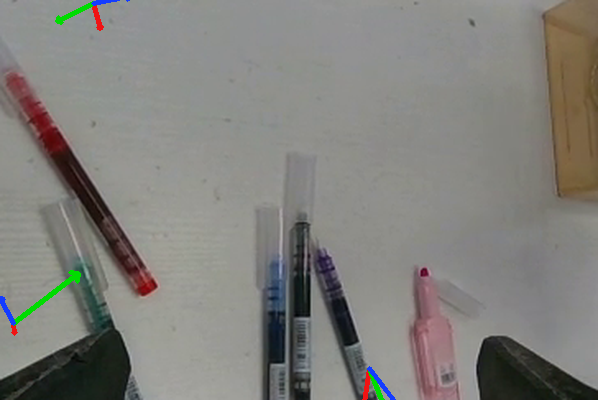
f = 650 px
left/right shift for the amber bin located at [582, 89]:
Right: 0.203m.
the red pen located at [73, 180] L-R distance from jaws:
Left: 0.108m.
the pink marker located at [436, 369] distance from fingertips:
0.275m.
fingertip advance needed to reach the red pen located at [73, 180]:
0.134m.
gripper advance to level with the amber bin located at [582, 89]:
0.344m.
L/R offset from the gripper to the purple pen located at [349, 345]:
Right: 0.019m.
